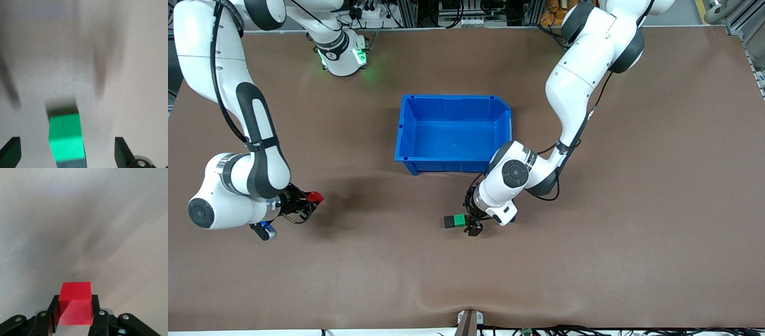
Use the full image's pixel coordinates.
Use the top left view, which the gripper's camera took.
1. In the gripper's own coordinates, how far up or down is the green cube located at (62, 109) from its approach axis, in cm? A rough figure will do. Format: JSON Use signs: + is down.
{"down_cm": -3}
